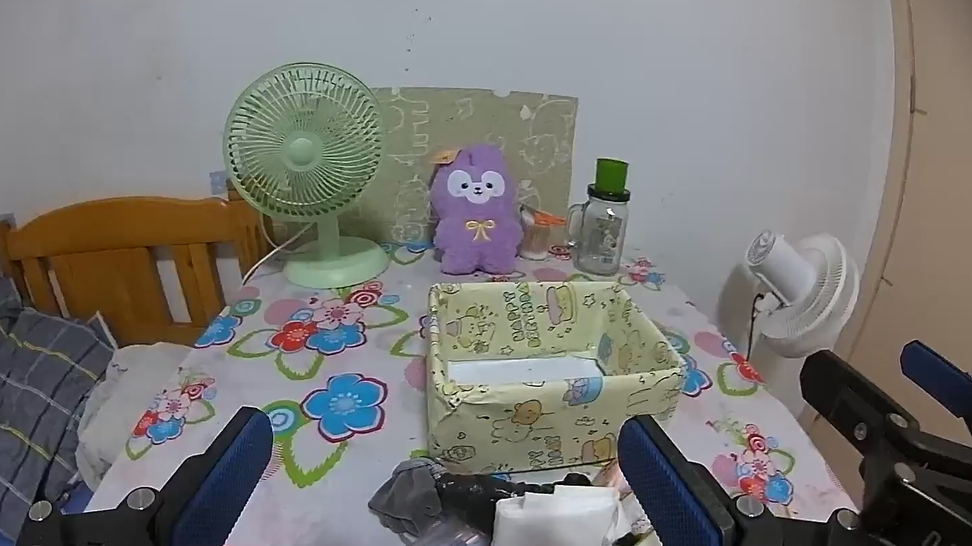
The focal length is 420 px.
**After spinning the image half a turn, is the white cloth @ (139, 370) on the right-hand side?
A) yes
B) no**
A

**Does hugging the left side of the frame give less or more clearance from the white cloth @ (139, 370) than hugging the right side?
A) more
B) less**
B

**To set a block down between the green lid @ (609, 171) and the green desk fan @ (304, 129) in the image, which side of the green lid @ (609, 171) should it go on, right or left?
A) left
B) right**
A

